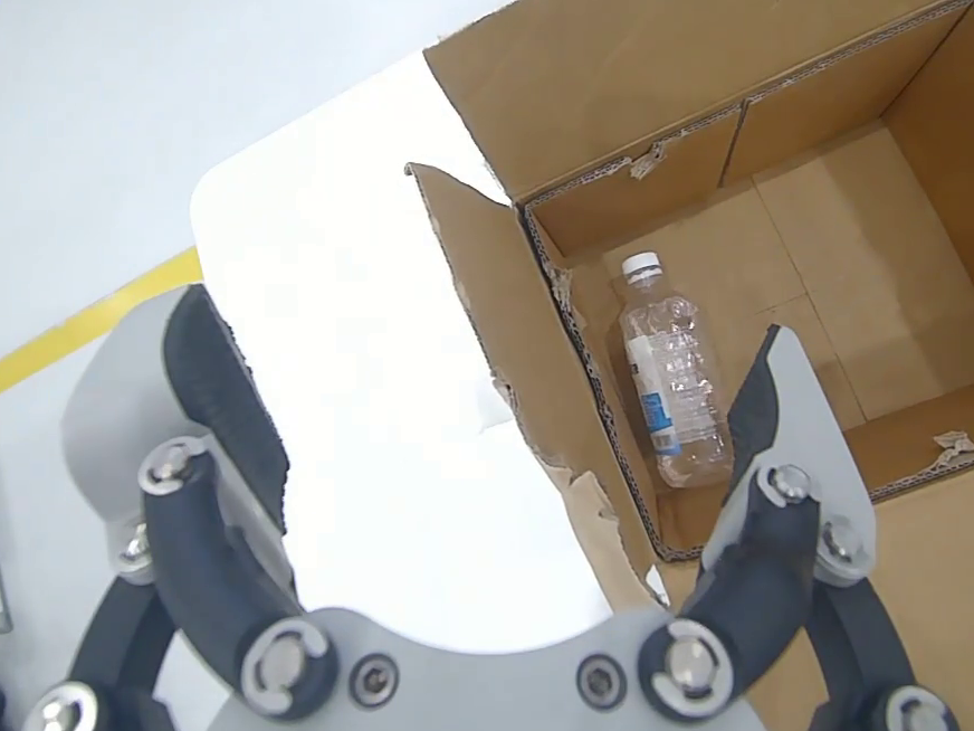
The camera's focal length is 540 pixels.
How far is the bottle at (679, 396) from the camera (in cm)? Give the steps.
Actual size ~ 18.3 cm
Edge pixels: (643, 252), (701, 484)
Size in pixels = sqrt((701 - 643)**2 + (484 - 252)**2) = 239 px
Depth = focal length * actual size / size in pixels = 540 * 18.3 / 239 = 41.3 cm
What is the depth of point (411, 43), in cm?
128.3
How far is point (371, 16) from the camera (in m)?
1.33
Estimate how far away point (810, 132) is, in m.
0.41
